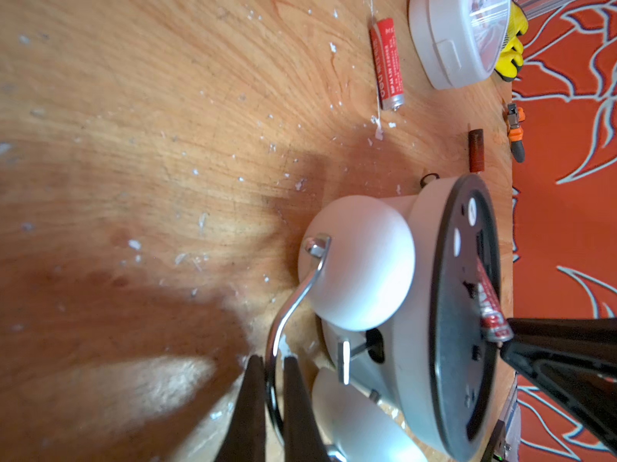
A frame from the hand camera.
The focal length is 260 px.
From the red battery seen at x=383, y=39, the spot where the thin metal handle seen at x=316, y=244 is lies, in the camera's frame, 2 in left, 4 in down and 3 in back.
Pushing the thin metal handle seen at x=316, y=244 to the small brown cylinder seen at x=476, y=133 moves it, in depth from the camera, farther
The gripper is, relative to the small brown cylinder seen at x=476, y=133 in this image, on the left.
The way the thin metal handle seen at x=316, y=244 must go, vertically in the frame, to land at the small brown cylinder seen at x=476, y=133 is up.
